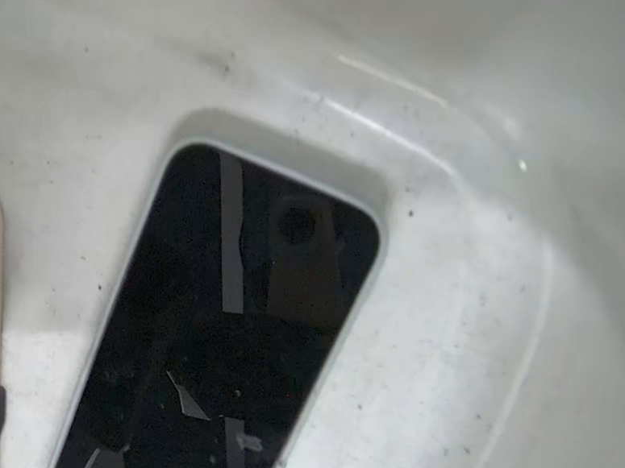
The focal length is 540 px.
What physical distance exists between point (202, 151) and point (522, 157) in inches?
3.56

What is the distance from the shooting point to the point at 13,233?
0.602 feet

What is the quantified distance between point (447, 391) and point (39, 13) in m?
0.177

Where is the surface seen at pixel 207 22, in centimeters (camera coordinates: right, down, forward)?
(-3.3, -5.9, 17.3)

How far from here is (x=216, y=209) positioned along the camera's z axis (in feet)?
0.588

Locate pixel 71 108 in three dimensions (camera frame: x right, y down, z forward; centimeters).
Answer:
(-8.3, -4.2, 18.2)

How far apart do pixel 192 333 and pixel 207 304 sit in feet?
0.035

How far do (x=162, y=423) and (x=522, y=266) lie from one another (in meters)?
0.118

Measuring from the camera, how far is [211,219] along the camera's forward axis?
0.588 feet

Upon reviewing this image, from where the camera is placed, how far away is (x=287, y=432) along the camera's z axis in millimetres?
179

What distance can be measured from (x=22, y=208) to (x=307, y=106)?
104 mm

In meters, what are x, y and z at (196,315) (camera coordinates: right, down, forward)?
(-0.038, 0.025, 0.179)

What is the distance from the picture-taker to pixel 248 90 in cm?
18.2

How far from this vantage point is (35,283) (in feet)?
0.605

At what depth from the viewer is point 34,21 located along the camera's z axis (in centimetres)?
17.9

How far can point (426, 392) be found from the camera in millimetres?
187

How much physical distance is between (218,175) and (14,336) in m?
0.097

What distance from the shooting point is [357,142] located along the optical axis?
0.603 feet
